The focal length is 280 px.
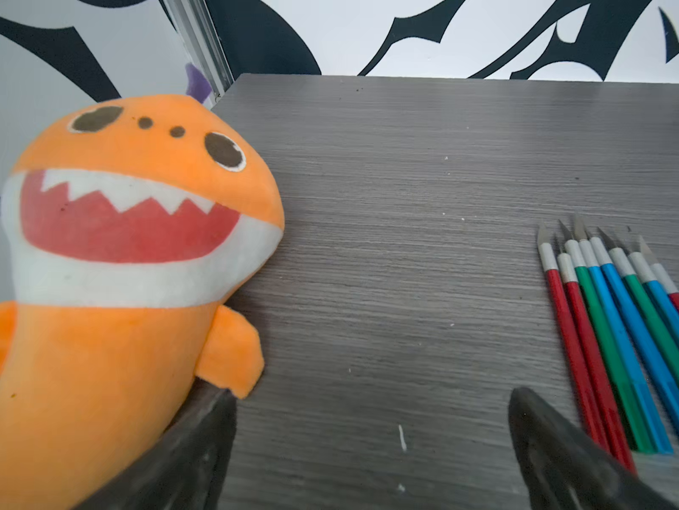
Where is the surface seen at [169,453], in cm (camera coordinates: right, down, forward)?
(-4.0, 4.4, 7.3)

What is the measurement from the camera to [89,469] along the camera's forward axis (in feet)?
0.399

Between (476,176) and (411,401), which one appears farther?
(476,176)

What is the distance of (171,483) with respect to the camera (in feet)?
0.244

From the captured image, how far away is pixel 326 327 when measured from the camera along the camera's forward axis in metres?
0.174

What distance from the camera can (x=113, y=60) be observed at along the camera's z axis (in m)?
0.341

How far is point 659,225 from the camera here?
189 mm

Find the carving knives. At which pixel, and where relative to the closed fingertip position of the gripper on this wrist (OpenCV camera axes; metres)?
(639, 344), offset (0.157, 0.000, 0.048)

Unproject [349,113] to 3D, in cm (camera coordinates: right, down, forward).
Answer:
(1.4, -15.5, 32.9)

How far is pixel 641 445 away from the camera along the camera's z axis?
11.9 centimetres

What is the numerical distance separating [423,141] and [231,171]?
204mm

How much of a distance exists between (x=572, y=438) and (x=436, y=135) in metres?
0.275

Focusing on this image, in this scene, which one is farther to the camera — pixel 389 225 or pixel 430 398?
pixel 389 225

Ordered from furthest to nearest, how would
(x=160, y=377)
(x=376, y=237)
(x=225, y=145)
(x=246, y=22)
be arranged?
(x=246, y=22), (x=376, y=237), (x=225, y=145), (x=160, y=377)

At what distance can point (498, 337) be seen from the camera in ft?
0.516

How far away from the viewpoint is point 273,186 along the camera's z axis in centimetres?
17.5

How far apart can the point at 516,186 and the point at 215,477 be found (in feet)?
0.855

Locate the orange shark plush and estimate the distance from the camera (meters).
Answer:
[120, 247], 0.126 meters

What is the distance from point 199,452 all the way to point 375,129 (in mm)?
293
